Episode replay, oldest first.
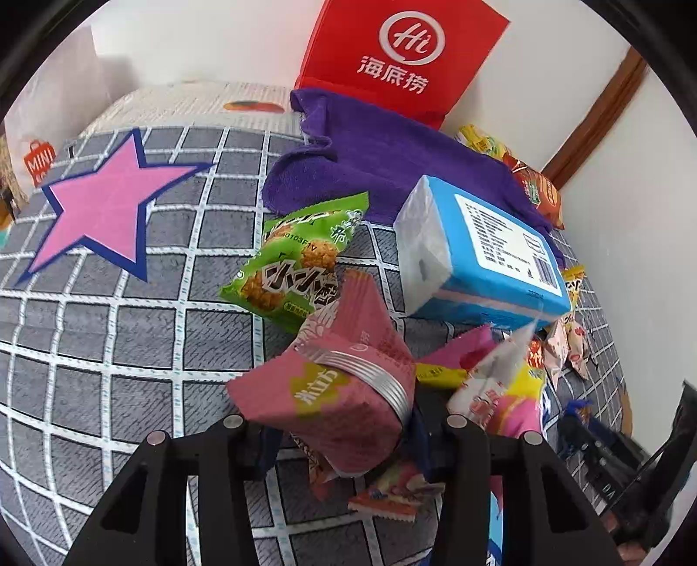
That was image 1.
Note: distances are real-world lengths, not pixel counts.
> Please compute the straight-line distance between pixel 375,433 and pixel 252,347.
8 cm
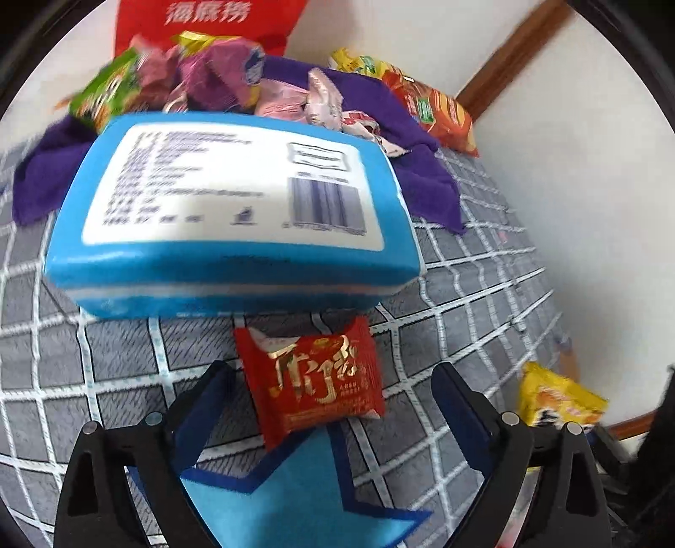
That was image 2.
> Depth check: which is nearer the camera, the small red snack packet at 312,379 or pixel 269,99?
the small red snack packet at 312,379
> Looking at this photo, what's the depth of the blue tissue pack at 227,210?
8 cm
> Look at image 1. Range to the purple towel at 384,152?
28 cm
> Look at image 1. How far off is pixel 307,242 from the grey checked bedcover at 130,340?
11 cm
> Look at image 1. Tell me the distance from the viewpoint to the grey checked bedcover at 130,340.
11 cm
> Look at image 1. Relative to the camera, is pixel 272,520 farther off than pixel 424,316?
no
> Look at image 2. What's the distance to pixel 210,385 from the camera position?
8 cm
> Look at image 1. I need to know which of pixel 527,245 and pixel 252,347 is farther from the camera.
pixel 527,245
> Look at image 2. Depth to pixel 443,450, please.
13 cm
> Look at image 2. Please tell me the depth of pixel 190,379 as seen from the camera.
10 cm
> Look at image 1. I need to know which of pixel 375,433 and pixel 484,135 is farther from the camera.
pixel 484,135
